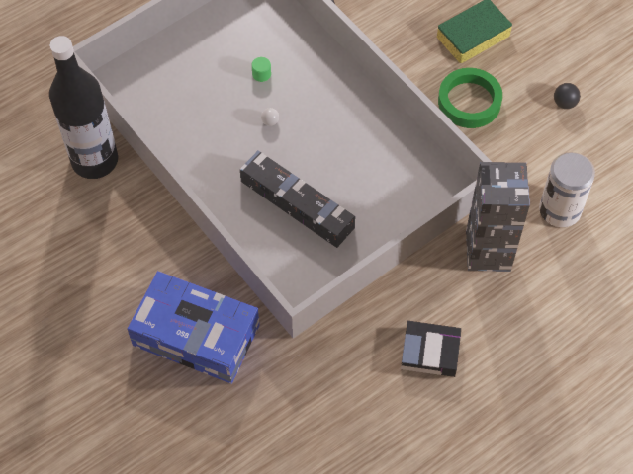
The cylinder located at (261,69) and the box located at (298,198) are 26 centimeters apart.
The camera is separated from the cylinder located at (261,69) by 210 centimeters.
The distance from the camera to the spot at pixel (406,109) is 209 centimeters.
The spot at pixel (463,66) lies at a distance from the spot at pixel (189,287) of about 62 centimeters.
